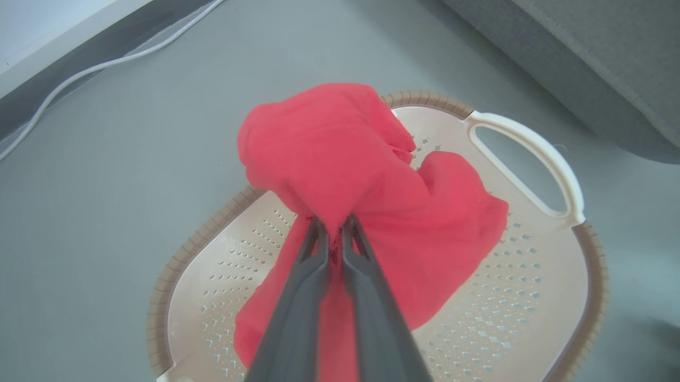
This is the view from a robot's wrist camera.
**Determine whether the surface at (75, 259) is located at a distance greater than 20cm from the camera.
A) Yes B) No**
A) Yes

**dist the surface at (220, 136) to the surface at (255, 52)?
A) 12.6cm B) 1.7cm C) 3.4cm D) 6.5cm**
A) 12.6cm

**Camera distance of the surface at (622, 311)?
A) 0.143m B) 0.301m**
B) 0.301m

